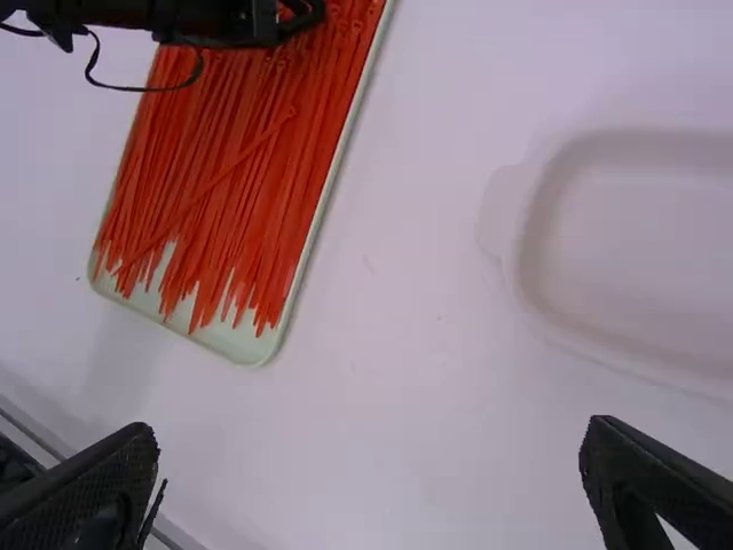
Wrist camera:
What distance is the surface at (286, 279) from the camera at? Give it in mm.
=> roughly 387 mm
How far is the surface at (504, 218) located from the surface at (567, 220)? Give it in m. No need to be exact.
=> roughly 0.05 m
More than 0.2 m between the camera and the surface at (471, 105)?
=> yes
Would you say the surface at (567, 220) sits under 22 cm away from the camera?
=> no
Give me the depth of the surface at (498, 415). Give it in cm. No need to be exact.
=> roughly 31 cm
